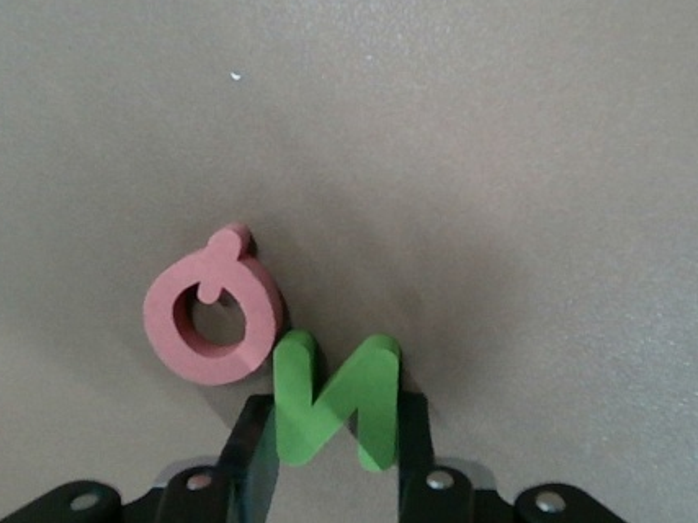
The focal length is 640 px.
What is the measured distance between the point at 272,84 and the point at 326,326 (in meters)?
0.059

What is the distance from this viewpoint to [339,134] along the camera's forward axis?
0.480 ft

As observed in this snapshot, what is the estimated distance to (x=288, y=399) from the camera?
0.506 feet

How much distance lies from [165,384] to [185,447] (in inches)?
0.70

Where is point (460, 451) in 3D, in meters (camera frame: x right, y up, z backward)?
(0.028, -0.047, -0.161)

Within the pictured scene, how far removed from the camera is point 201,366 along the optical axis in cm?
15.7

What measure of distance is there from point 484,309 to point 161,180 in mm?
84

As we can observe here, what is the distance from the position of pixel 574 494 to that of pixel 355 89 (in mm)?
94

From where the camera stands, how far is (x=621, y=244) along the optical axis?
143 millimetres

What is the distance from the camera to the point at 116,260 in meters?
0.162

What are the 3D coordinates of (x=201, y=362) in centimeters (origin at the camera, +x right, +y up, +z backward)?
(-3.5, -2.4, -15.6)

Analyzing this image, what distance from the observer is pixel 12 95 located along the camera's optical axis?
15.6cm

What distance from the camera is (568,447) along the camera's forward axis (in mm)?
156

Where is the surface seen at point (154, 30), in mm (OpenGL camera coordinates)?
(-46, 54, -147)

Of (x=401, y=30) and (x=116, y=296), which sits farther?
(x=116, y=296)

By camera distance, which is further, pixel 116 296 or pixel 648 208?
pixel 116 296

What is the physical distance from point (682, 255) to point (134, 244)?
0.430 ft

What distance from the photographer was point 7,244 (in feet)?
0.542

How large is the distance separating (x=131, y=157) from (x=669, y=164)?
12.6cm

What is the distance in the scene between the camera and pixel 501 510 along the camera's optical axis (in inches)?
4.68
